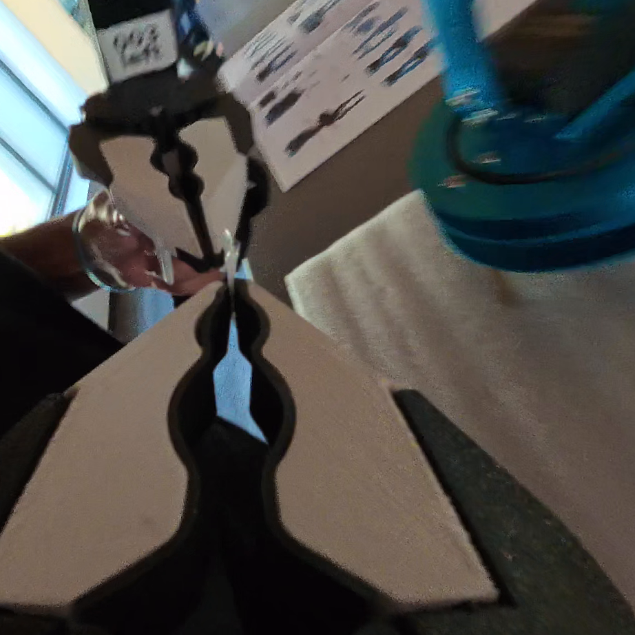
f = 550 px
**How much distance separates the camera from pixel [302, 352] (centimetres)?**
10.6cm

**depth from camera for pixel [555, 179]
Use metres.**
0.197m

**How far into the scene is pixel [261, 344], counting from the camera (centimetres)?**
10.8cm

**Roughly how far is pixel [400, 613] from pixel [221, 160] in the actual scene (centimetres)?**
21.2cm

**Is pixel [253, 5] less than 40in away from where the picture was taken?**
No

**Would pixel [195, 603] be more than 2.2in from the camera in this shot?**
Yes

